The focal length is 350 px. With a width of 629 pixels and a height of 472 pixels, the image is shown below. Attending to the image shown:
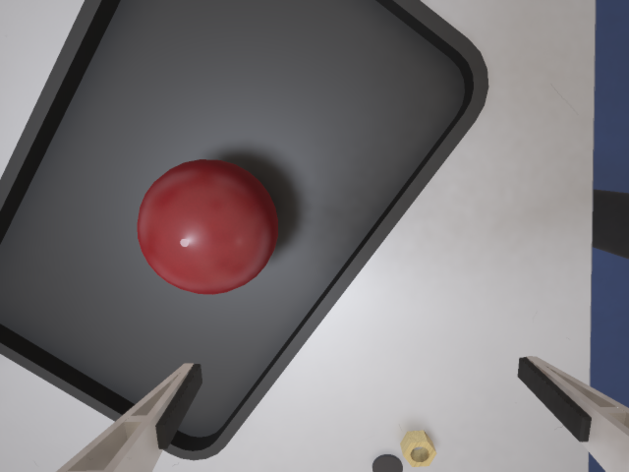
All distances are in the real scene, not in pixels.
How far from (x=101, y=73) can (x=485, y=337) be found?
27.6 cm

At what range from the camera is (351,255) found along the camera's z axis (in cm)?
20.8

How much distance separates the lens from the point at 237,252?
149mm

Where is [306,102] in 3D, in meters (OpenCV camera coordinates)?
(-0.005, -0.073, 0.191)

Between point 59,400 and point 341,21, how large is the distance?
1.001 feet

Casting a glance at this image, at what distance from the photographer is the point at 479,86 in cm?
17.5

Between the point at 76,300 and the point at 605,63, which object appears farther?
the point at 605,63

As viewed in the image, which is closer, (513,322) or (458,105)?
(458,105)

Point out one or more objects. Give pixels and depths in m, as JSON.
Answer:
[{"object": "ball", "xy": [207, 226], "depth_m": 0.141}, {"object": "nut", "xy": [421, 453], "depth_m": 0.236}, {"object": "tray", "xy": [254, 104], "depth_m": 0.192}, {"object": "coin", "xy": [387, 464], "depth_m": 0.241}]

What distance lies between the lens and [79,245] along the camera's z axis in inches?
8.42

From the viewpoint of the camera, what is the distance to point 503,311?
0.708 ft

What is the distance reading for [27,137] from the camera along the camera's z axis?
189mm

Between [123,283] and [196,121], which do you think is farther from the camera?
[123,283]

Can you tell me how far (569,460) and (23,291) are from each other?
1.250 feet

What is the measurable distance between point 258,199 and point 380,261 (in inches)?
3.59

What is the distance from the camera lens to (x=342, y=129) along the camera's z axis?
19.3 centimetres

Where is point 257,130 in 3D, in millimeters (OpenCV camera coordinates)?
(-32, -60, 195)

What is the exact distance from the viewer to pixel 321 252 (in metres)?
0.209
